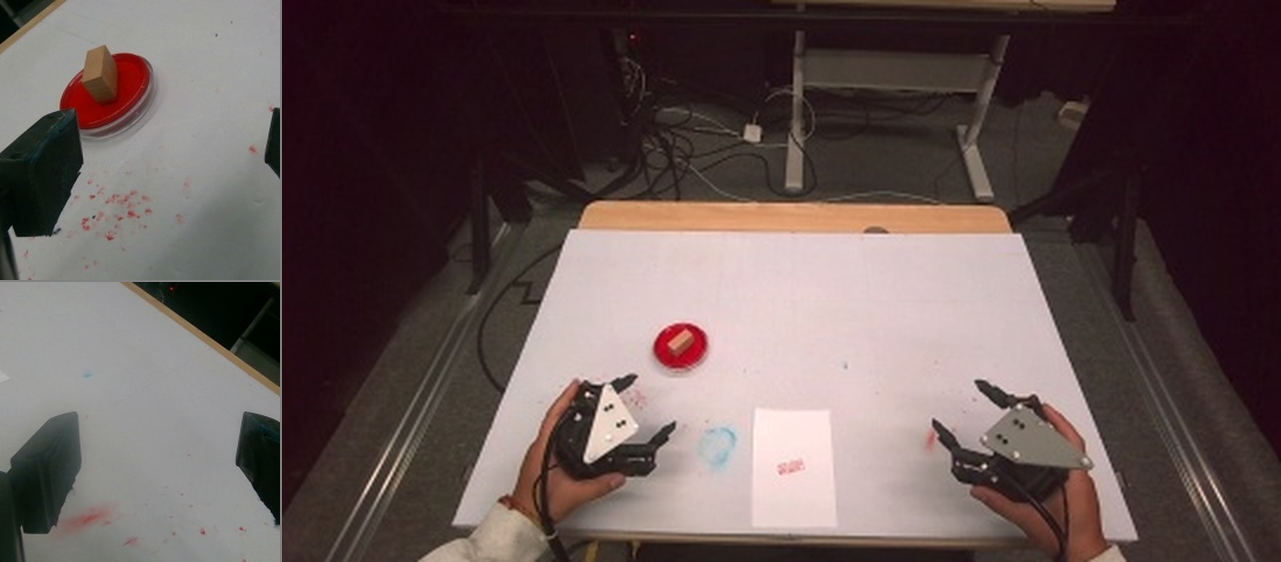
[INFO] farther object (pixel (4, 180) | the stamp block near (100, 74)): The stamp block near (100, 74)
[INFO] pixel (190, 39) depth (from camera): 21 cm
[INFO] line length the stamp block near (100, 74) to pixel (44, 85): 12 cm
